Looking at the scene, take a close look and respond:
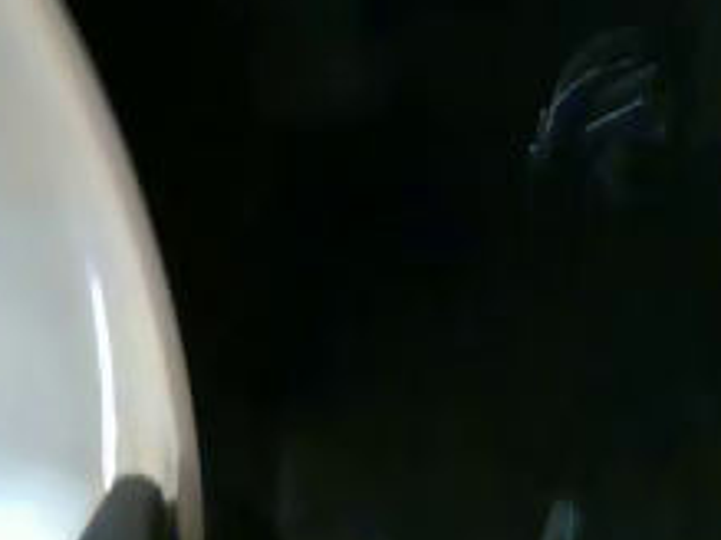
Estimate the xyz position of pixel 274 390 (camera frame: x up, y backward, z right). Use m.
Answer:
(-0.011, -0.105, -0.009)

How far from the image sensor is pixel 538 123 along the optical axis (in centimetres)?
9.3

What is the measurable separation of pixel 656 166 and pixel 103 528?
0.176 ft

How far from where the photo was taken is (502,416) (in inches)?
4.09

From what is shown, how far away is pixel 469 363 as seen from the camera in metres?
0.102

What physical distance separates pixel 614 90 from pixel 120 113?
0.043 m

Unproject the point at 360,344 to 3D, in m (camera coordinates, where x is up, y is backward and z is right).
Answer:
(-0.007, -0.103, 0.000)

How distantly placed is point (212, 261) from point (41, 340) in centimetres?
1.9

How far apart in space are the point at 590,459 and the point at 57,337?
0.168ft

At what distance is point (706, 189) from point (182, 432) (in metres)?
0.053

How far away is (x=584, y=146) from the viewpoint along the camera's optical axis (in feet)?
0.307

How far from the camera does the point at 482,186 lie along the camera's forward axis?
9.6cm

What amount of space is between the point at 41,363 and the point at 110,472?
0.013 meters

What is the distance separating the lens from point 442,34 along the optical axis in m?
0.091

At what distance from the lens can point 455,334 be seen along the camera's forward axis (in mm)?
101

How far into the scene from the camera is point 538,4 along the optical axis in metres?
0.089

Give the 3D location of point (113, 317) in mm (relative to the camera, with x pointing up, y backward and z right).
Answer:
(-5, -103, -24)

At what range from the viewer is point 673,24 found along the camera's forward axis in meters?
0.089
